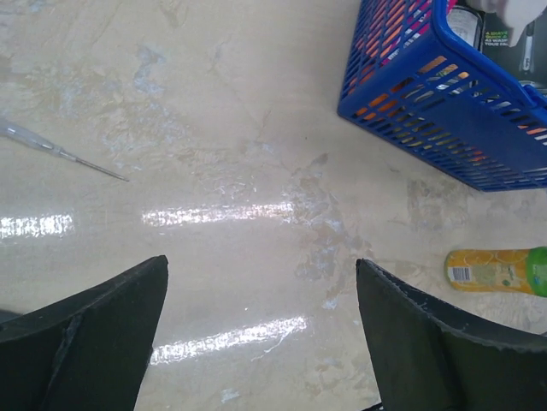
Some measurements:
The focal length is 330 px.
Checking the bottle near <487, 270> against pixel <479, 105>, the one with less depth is pixel <479, 105>.
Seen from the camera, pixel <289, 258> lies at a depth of 411 mm.
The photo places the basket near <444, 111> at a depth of 391 mm.
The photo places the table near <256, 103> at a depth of 424 mm.
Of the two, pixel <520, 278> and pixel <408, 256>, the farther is pixel <408, 256>.
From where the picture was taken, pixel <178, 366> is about 340 mm away.
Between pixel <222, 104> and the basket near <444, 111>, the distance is 265 mm.
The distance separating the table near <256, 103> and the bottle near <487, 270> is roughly 390 mm.
